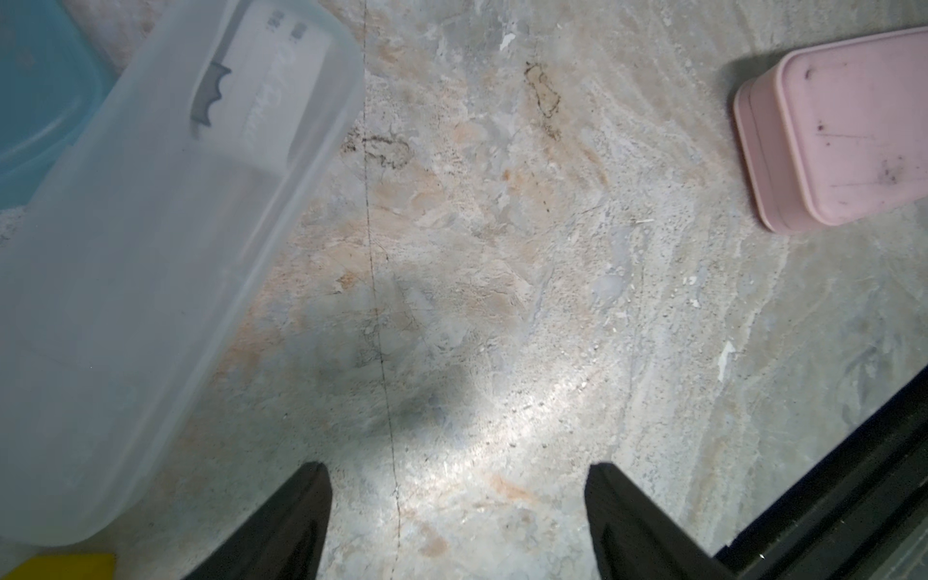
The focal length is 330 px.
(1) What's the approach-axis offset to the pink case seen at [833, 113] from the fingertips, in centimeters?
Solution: approx. 12.8 cm
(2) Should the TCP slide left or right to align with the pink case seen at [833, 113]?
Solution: right
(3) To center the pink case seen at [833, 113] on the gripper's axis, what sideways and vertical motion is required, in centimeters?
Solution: 19.5 cm right; 8.9 cm up
